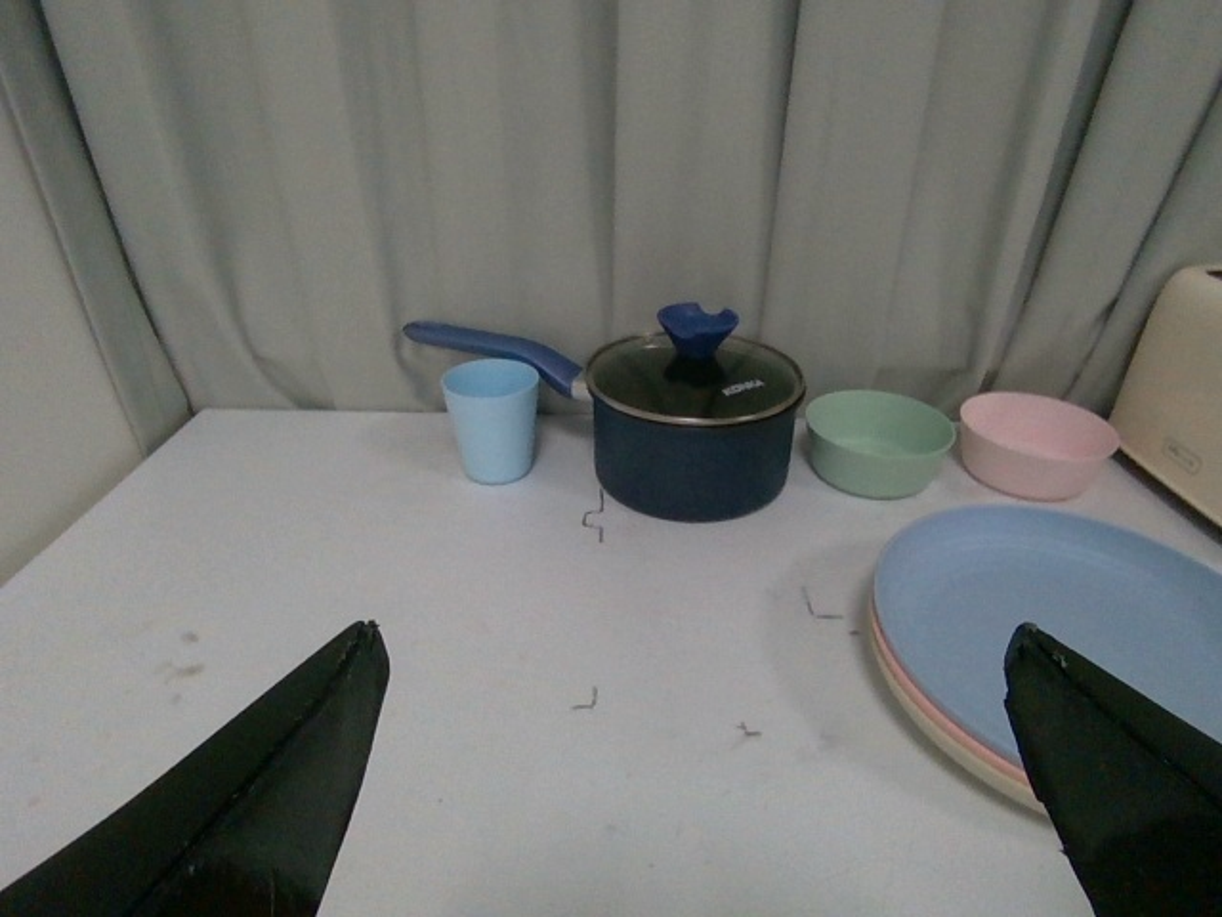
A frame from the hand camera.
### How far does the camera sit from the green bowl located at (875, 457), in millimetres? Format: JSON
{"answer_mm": 579}

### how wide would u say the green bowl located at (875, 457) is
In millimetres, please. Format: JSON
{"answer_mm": 109}

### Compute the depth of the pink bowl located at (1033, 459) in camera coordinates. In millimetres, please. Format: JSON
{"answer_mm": 585}

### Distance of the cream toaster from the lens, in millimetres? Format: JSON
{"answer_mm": 600}

